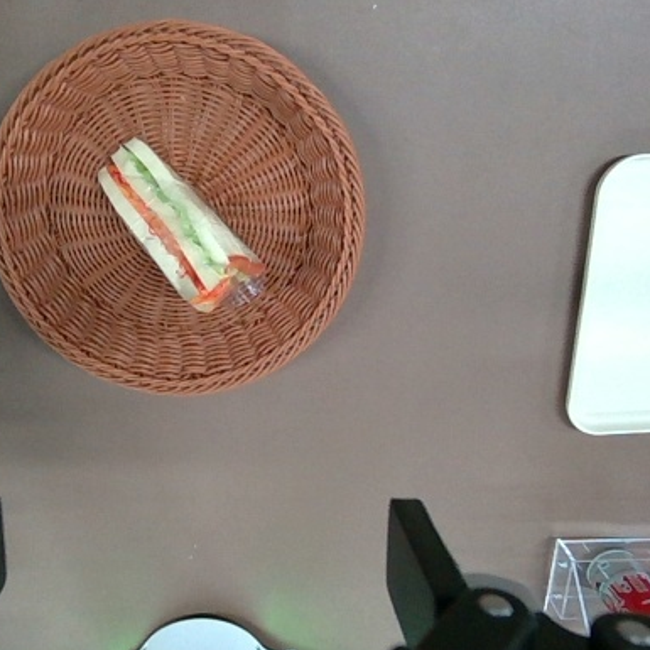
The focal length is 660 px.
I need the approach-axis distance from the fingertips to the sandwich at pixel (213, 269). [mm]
289 millimetres forward.
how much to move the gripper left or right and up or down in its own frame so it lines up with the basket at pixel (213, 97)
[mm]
Move the gripper 14 millimetres left and 150 millimetres up.
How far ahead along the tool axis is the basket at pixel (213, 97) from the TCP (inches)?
14.9 inches in the pointing direction.
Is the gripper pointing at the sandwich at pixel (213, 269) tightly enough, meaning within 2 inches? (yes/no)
yes
